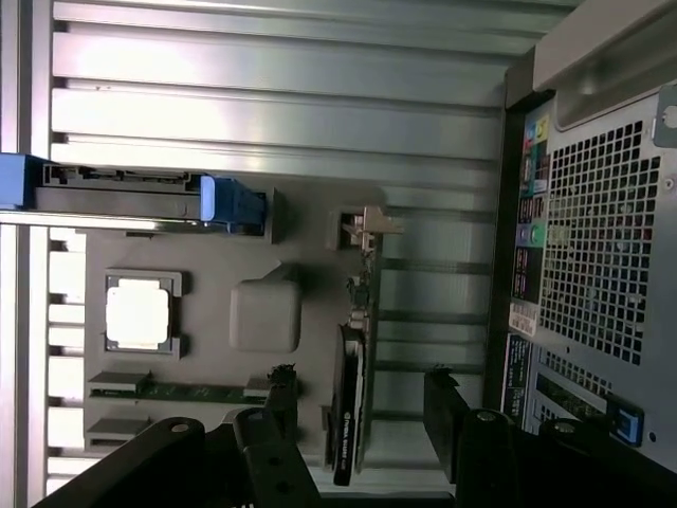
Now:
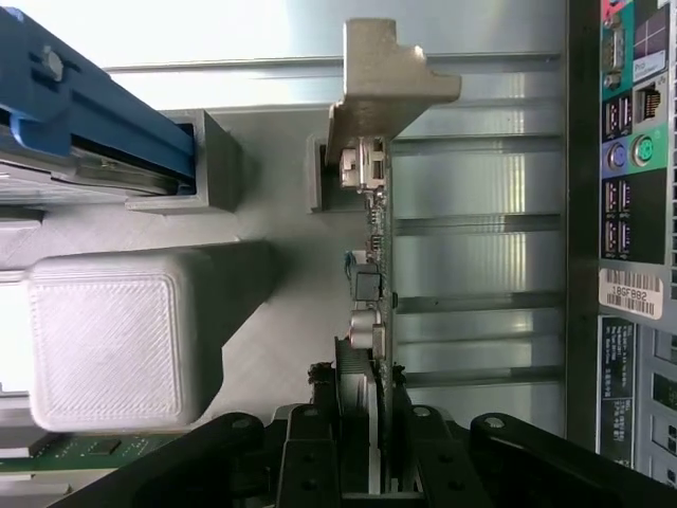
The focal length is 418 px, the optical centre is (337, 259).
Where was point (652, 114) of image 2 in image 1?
[540, 215]
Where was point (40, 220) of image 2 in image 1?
[150, 238]
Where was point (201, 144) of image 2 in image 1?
[270, 207]
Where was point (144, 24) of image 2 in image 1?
[232, 116]
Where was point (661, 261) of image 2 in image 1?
[537, 302]
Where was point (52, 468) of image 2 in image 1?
[150, 398]
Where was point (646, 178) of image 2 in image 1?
[535, 251]
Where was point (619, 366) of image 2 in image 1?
[518, 367]
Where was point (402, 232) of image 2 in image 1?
[388, 266]
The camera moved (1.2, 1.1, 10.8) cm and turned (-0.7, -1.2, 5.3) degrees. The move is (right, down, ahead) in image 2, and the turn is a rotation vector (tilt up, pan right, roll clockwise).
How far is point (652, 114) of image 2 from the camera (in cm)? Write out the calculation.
Match in image 1: (540, 215)
Lens distortion: small
With the camera's turn undone = (540, 215) rotated by (0.7, 1.2, -5.3) degrees = (546, 190)
Shift in x = 546 - 652 = -106 px
Pixels from centre = 546 - 337 = 209 px
Depth = (focal length × move right - pixels from centre × move ahead) / shift = (418 × 1.2 - 209 × 10.8) / (-106) = (501.6 - 2257.2) / (-106) = -1755.6 / (-106) = 16.6 cm
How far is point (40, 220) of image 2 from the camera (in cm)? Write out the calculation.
Match in image 1: (150, 238)
Lens distortion: small
With the camera's turn undone = (150, 238) rotated by (0.7, 1.2, -5.3) degrees = (159, 250)
Shift in x = 159 - 40 = 119 px
Pixels from centre = 159 - 337 = -178 px
Depth = (focal length × move right - pixels from centre × move ahead) / shift = (418 × 1.2 - (-178) × 10.8) / 119 = (501.6 - (-1922.4)) / 119 = 2424 / 119 = 20.4 cm
